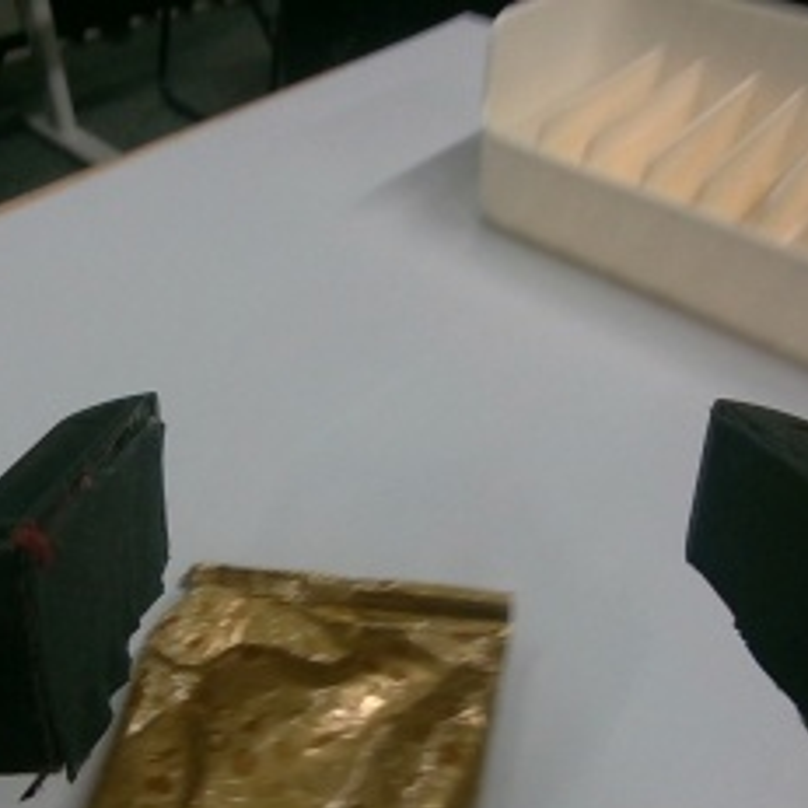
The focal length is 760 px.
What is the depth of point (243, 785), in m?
0.16
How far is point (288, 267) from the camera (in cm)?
35.1
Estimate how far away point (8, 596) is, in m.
0.06
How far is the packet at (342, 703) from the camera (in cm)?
18.4
